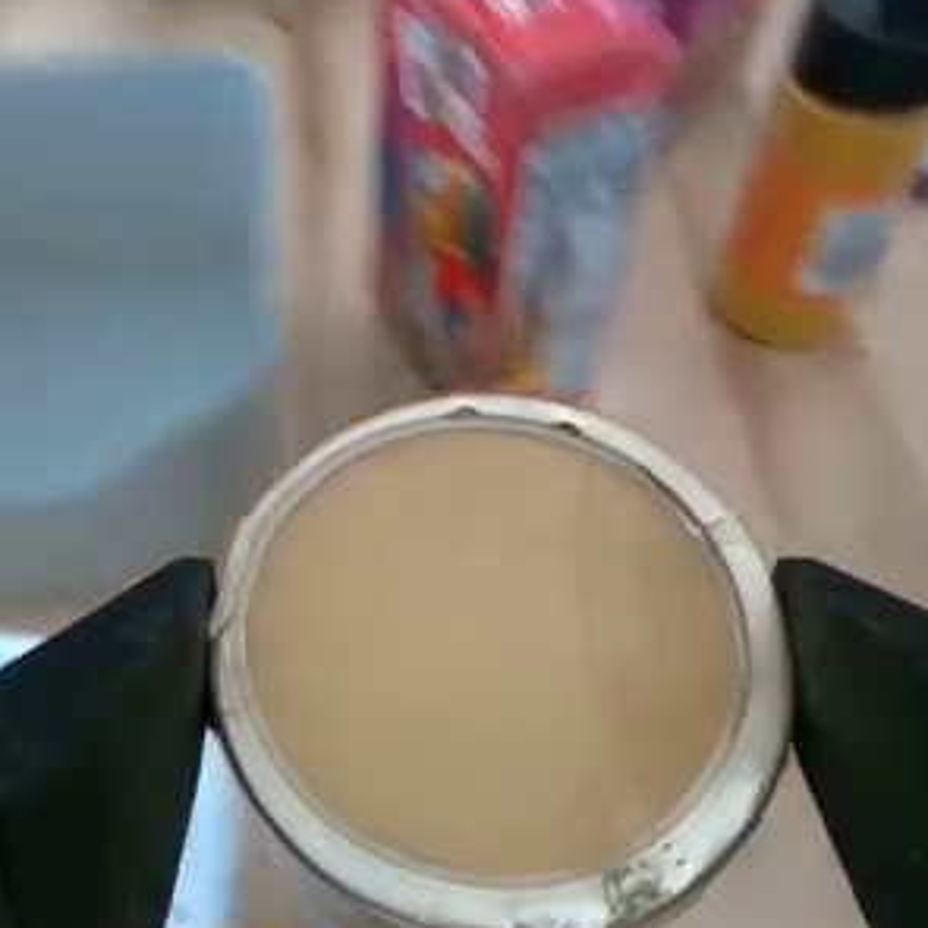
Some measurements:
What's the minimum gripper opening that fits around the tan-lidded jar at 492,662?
5.8 centimeters
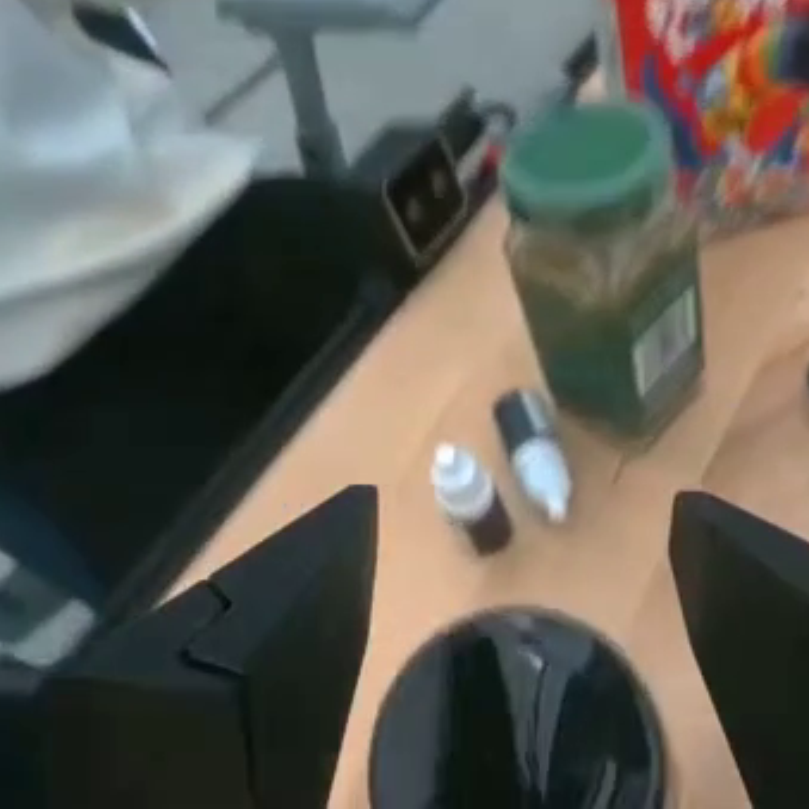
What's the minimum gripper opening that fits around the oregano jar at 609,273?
5.2 centimeters
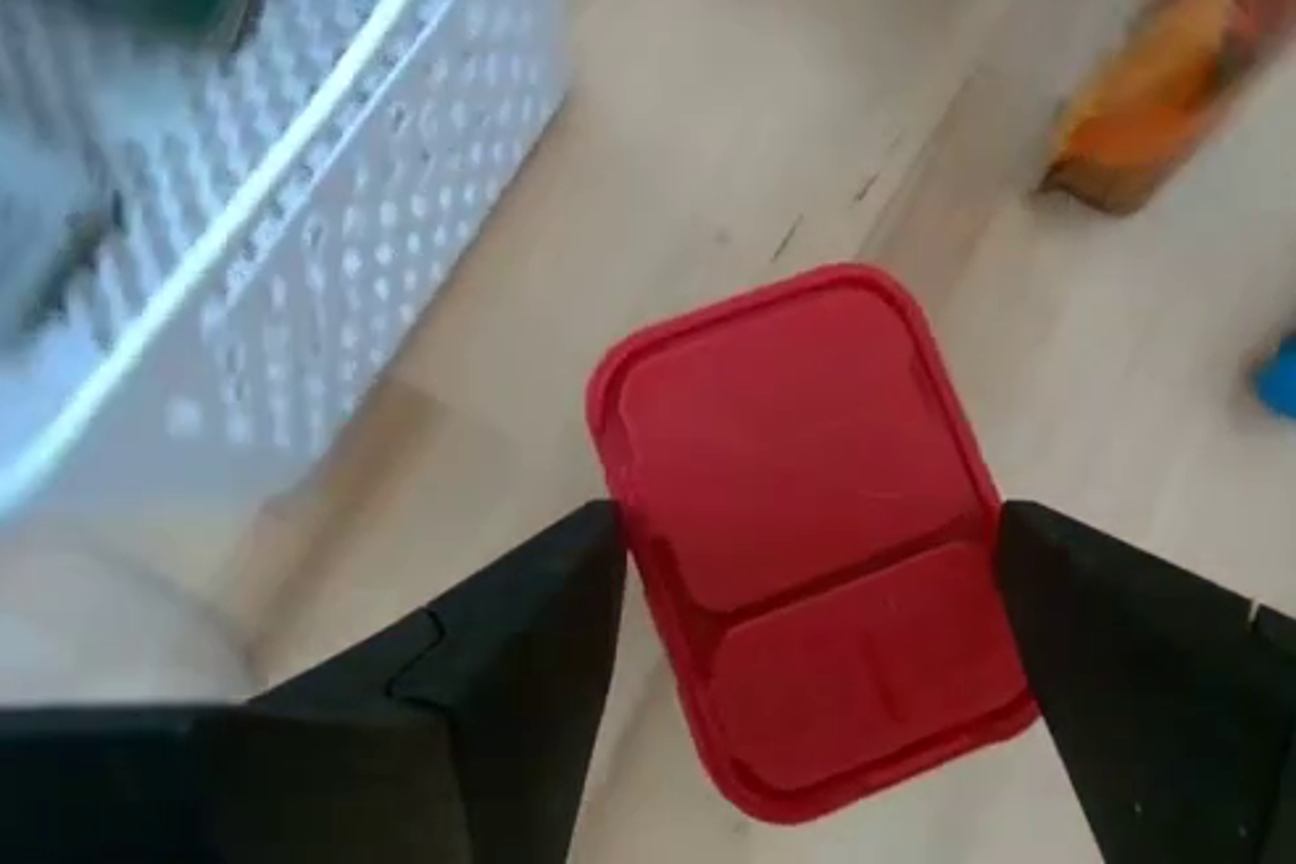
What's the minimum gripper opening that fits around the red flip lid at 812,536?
4.7 centimeters
